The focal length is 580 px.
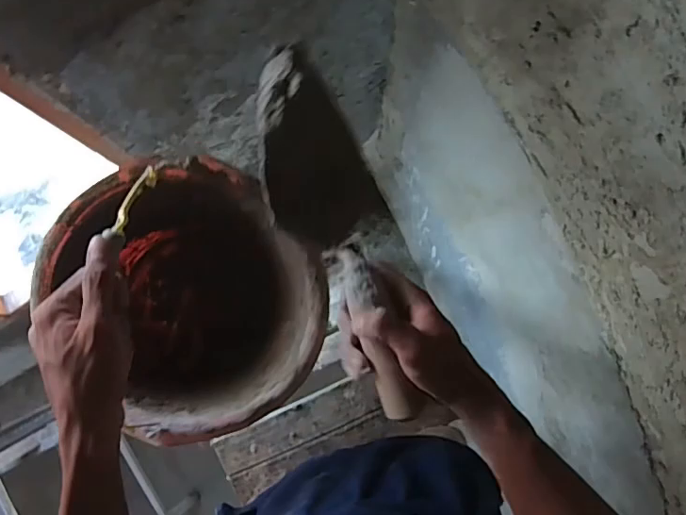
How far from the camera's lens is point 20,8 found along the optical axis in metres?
0.607

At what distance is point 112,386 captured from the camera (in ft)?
1.104

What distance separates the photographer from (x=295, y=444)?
79.7cm

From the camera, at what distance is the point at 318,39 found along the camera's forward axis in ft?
3.909

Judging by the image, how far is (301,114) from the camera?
0.434 meters

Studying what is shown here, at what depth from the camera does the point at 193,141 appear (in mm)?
1300

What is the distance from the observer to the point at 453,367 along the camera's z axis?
42.3 cm

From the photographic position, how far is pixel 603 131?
707 millimetres
